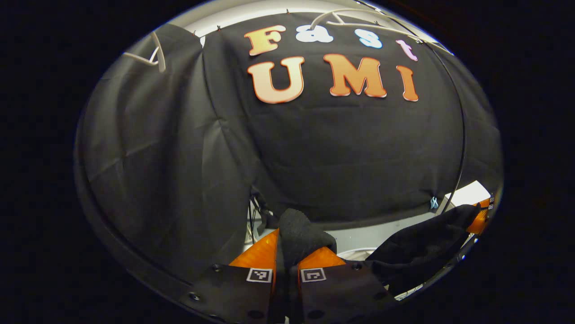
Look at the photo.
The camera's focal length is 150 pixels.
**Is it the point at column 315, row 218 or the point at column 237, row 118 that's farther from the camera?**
The point at column 315, row 218.

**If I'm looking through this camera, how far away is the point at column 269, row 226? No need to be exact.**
93 centimeters.

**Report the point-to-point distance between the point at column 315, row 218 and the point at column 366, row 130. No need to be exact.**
75 centimeters.

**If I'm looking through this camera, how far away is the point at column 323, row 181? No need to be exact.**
85 centimeters.

